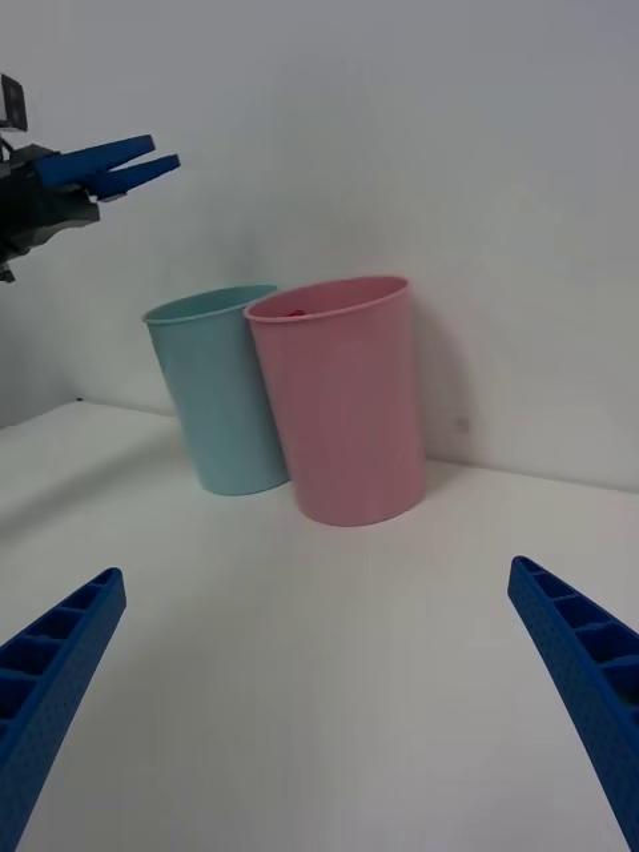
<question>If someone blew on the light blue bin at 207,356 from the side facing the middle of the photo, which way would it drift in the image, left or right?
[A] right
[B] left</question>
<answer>[B]</answer>
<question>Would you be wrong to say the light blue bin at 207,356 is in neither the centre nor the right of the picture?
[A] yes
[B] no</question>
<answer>[B]</answer>
